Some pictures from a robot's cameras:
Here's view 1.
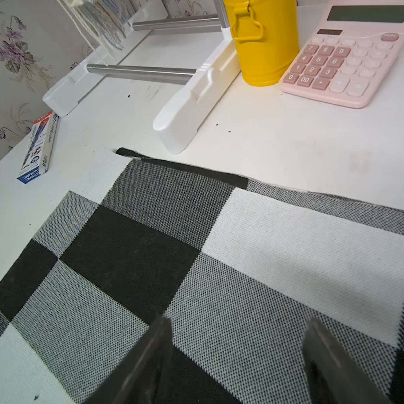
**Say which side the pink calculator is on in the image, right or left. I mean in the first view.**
right

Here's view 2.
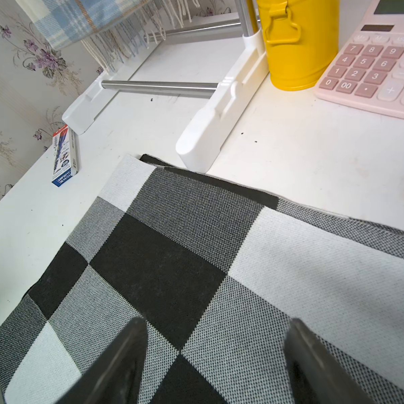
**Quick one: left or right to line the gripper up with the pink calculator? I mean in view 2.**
right

